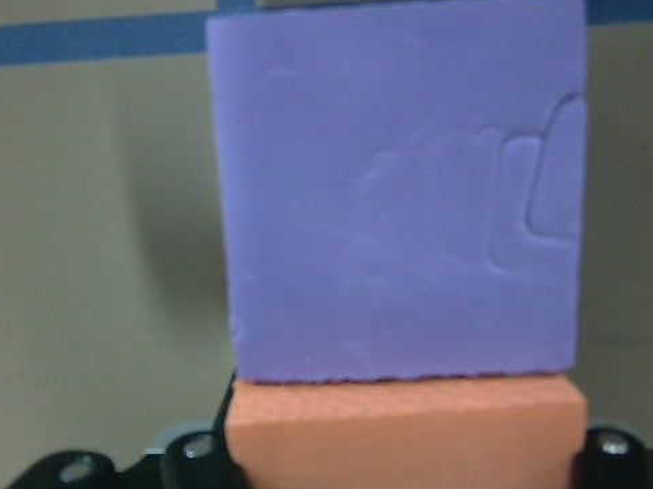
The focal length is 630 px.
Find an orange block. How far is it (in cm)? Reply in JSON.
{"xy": [402, 469], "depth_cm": 11.1}
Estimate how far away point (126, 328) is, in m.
0.178
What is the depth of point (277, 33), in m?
0.102
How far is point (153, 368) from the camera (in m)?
0.179
